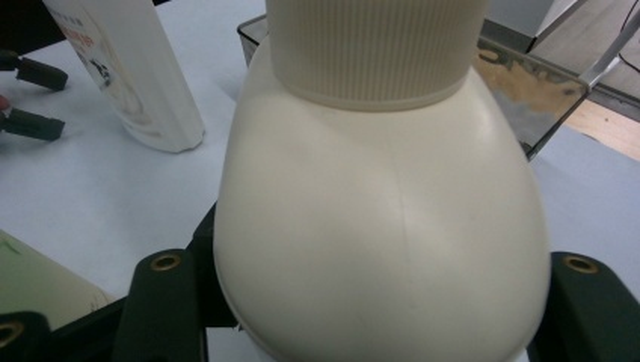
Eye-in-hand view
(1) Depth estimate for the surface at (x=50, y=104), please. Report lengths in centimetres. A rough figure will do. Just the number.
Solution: 36
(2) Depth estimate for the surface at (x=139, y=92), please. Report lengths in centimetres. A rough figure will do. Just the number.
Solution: 26
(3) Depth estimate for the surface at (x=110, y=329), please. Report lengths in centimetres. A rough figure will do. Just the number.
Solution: 8
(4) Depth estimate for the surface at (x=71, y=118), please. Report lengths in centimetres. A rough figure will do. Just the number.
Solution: 35
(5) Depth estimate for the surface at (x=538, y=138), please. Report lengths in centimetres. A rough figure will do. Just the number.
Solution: 30
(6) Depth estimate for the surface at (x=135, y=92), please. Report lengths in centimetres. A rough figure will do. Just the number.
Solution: 26
